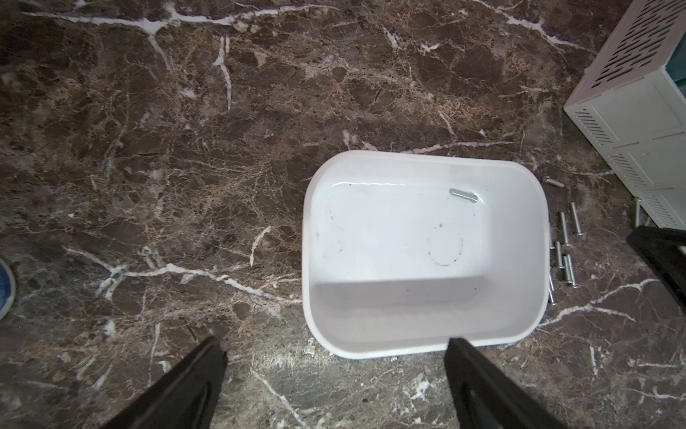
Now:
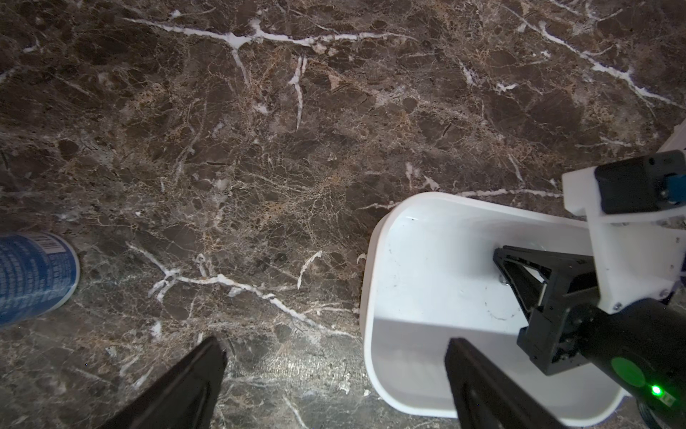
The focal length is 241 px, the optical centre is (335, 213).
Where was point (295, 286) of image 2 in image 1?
[248, 264]
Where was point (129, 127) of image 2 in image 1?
[46, 127]
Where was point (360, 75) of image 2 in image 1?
[286, 49]
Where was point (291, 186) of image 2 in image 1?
[230, 167]
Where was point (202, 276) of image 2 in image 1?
[150, 268]
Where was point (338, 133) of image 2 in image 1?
[271, 110]
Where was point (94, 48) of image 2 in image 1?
out of view
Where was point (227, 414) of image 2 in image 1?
hidden
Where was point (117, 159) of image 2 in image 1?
[39, 162]
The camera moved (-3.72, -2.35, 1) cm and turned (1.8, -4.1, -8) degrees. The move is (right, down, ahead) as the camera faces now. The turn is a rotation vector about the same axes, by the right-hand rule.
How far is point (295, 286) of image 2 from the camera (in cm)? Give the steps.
In image 1: (248, 264)
Lens distortion: small
With the camera's turn undone = (248, 264) rotated by (-1.8, 4.1, 8) degrees = (260, 259)
Parallax in x = 260 - 295 = -35 px
Pixels from centre = 260 - 335 = -75 px
Depth = (focal length * move right - pixels from centre * move ahead) / parallax = (241 * (-3.72) - (-75) * 1) / (-35) = (-896.52 - (-75)) / (-35) = -821.52 / (-35) = 23.5 cm
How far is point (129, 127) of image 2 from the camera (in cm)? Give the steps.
In image 1: (46, 127)
Lens distortion: small
With the camera's turn undone = (46, 127) rotated by (-1.8, 4.1, 8) degrees = (100, 107)
Parallax in x = 100 - 129 = -29 px
Pixels from centre = 100 - 335 = -235 px
Depth = (focal length * move right - pixels from centre * move ahead) / parallax = (241 * (-3.72) - (-235) * 1) / (-29) = (-896.52 - (-235)) / (-29) = -661.52 / (-29) = 22.8 cm
